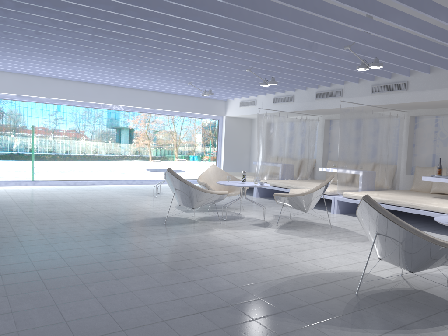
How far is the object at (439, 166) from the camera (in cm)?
632.2
